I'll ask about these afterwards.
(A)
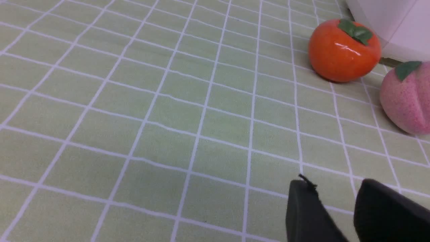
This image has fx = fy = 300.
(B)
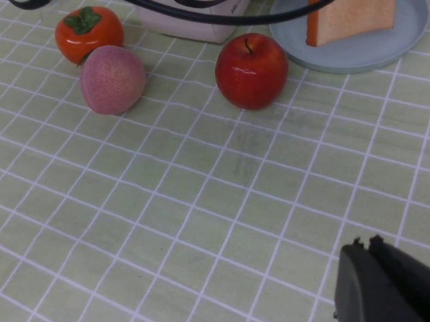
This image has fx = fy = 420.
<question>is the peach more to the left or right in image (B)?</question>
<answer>left</answer>
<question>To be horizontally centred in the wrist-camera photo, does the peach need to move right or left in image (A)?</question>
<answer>left</answer>
